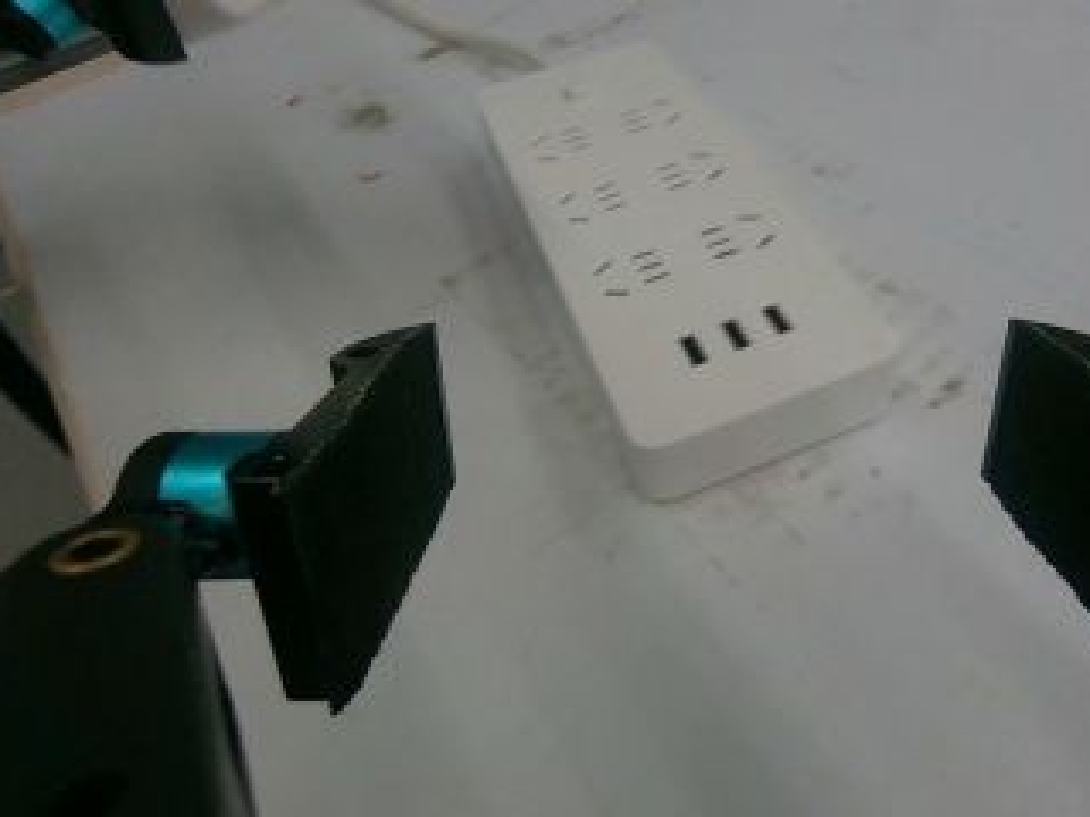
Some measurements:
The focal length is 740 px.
1. What's the actual width across the power strip? Roughly is fine. Spell it out.
Eight centimetres
2. Give the depth of the power strip relative to the camera. Roughly is fine. Spell it out.
Twenty-two centimetres
